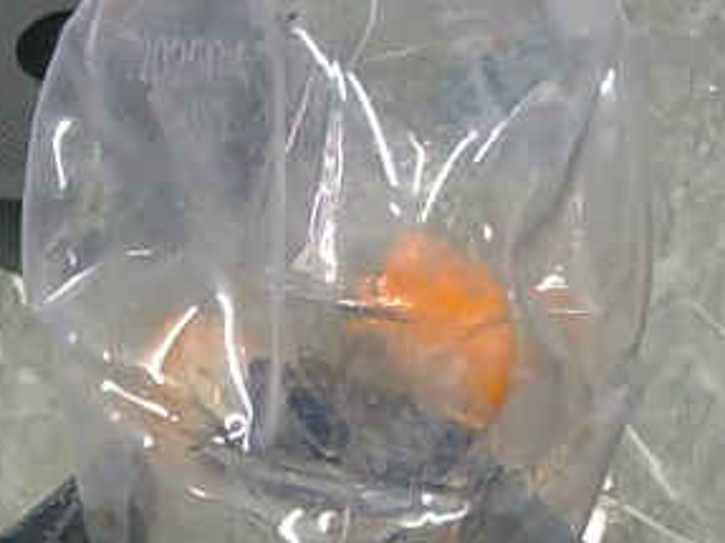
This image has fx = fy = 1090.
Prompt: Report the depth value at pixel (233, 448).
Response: around 4 inches

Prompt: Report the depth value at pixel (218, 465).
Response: around 4 inches

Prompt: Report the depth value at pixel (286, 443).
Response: around 4 inches

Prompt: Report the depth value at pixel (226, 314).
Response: around 4 inches

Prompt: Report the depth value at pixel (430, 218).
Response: around 4 inches

